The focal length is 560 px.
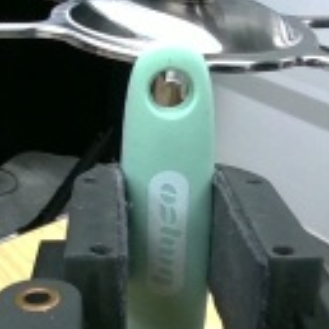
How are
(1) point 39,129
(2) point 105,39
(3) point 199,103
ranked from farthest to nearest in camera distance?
1. (1) point 39,129
2. (2) point 105,39
3. (3) point 199,103

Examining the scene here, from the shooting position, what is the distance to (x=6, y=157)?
1.89 meters

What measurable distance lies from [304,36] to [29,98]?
1.76m

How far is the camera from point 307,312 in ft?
0.25

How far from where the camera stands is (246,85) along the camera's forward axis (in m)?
1.77

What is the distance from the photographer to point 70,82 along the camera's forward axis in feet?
6.33

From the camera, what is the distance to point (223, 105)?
6.091 feet

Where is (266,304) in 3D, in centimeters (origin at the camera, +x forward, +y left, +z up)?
(7.6, -1.4, -1.9)

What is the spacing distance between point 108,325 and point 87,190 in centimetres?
2.5

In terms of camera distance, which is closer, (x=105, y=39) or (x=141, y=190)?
(x=141, y=190)

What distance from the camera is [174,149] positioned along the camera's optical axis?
9.6 cm

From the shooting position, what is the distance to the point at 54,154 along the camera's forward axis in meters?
2.08

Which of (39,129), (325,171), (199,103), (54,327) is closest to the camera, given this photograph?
(54,327)

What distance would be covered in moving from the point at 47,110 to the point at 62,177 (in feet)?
0.81

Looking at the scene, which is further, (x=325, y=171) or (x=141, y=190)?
(x=325, y=171)

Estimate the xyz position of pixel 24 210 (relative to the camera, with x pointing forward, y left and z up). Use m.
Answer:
(1.776, 0.459, -0.150)

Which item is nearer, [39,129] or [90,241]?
[90,241]

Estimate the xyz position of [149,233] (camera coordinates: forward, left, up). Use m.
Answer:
(0.104, 0.003, -0.013)

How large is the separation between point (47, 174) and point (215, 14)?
1.89 m

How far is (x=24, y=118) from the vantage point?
6.127 feet

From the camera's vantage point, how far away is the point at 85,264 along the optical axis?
7.4cm
